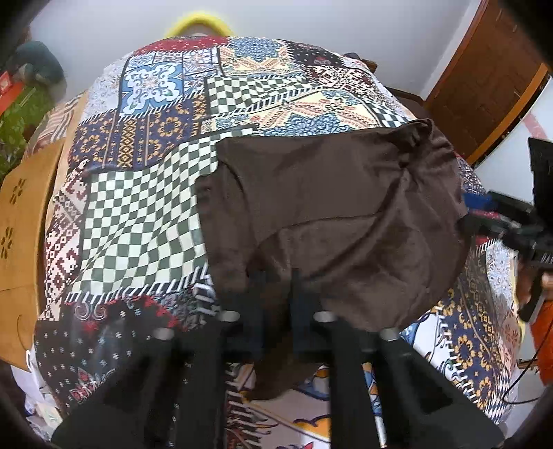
The camera is separated from the dark brown garment at 339,214 by 6 inches.
The camera is separated from pixel 325,258 by 5 inches.
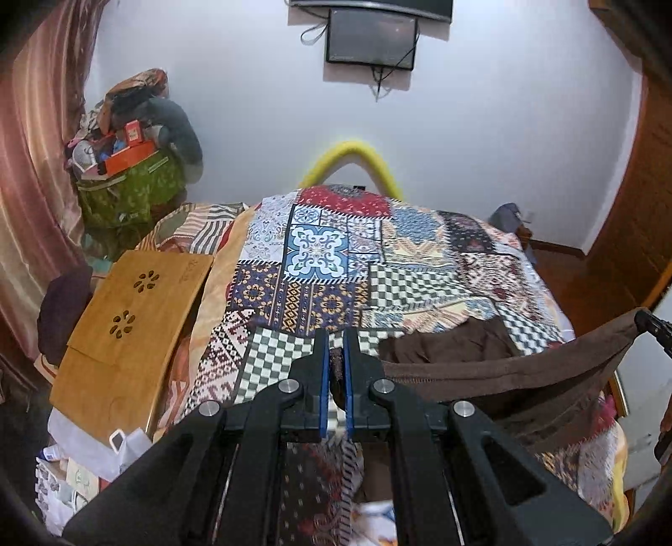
The camera is separated from the wooden lap tray at 130,332 by 16 inches.
The camera is separated from pixel 452,169 by 50 inches.
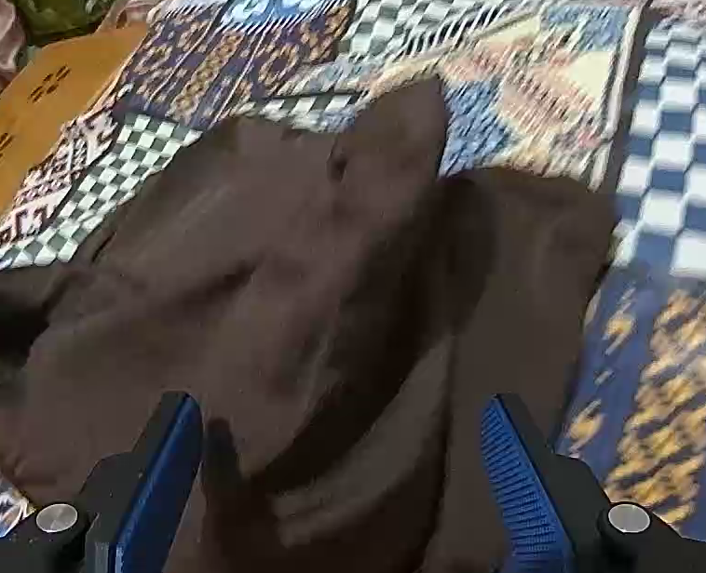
The camera is separated from pixel 484,571 by 5 inches.
The camera is separated from pixel 33,6 by 55 inches.
